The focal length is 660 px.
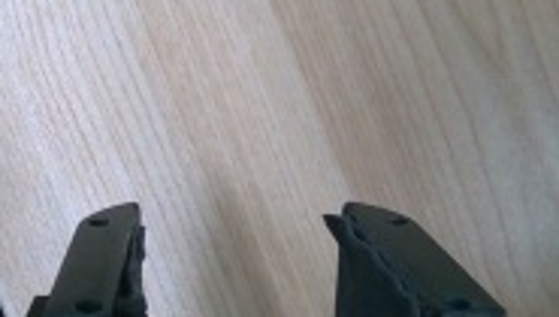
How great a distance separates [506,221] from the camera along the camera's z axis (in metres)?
0.145

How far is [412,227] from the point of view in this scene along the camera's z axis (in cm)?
9.4

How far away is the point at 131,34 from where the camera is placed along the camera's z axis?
0.477ft

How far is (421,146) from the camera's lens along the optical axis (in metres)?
0.145

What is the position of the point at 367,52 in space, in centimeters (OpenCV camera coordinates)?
(1.8, -2.2, 14.6)

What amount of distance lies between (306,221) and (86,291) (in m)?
0.075

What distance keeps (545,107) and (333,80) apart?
44 mm

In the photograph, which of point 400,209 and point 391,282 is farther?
point 400,209

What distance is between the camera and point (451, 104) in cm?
14.6

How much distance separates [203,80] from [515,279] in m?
0.078

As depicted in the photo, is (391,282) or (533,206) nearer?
(391,282)

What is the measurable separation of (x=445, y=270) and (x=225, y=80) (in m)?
0.078

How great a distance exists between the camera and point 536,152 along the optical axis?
14.6cm

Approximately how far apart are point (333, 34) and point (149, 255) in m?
0.062

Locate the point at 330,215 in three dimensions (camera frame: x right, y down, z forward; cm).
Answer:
(1.0, 1.2, 13.8)

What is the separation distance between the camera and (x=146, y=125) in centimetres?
14.4

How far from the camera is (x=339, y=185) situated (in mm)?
145

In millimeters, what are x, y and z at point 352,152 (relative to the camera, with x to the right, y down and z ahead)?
(15, -1, 145)

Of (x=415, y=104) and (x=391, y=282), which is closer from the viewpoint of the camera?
(x=391, y=282)

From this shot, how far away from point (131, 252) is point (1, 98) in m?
0.075

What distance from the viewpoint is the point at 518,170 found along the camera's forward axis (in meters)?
0.146
